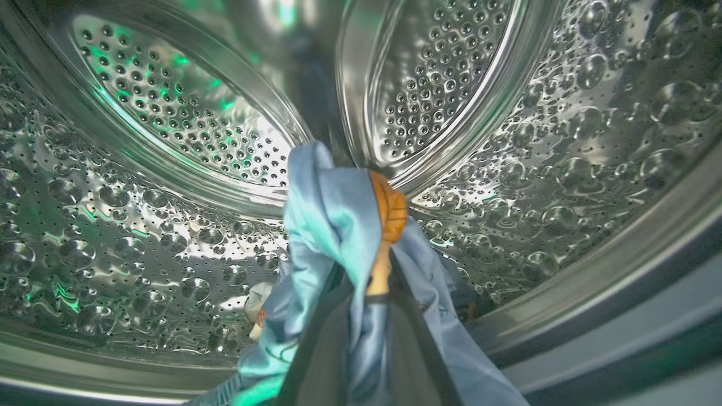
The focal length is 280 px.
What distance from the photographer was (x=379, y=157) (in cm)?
36.5

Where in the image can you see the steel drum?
(169, 140)

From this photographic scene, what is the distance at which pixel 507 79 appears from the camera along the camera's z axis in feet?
0.90

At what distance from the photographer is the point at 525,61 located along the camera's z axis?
0.26 metres

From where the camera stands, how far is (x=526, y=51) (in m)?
0.26

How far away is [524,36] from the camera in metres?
0.25
